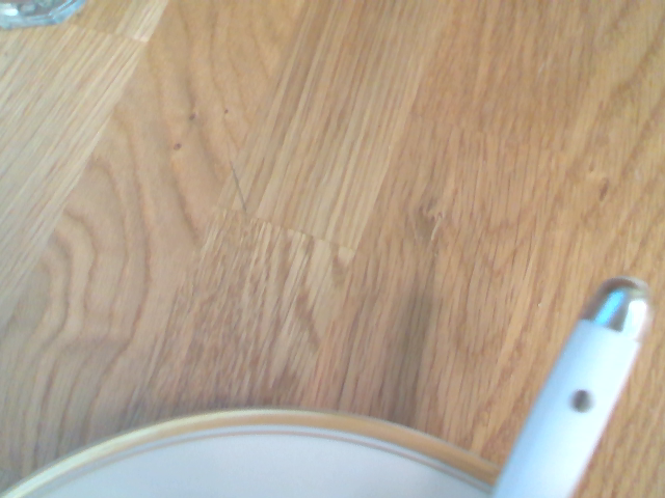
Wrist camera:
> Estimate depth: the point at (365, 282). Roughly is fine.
approx. 20cm
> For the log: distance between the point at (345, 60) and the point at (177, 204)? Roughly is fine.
approx. 8cm
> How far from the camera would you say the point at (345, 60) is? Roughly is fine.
approx. 23cm
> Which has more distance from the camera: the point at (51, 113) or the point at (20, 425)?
the point at (51, 113)
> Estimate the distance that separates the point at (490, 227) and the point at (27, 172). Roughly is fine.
approx. 17cm
